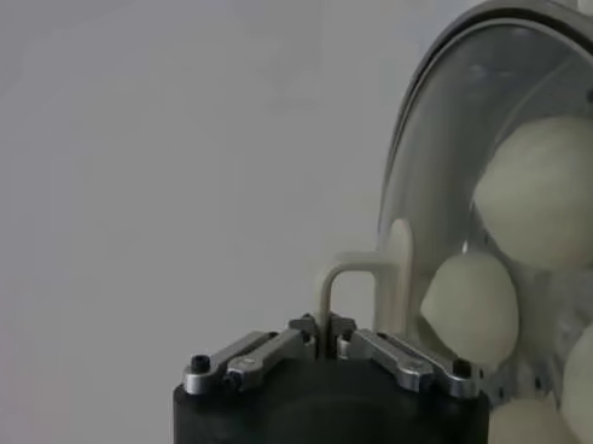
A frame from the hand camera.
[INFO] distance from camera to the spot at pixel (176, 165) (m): 0.497
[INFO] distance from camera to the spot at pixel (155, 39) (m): 0.485
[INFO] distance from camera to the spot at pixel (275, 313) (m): 0.507
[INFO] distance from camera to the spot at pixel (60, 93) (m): 0.490
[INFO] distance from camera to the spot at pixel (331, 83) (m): 0.478
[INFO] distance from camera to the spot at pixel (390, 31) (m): 0.472
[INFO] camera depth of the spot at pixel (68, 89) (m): 0.490
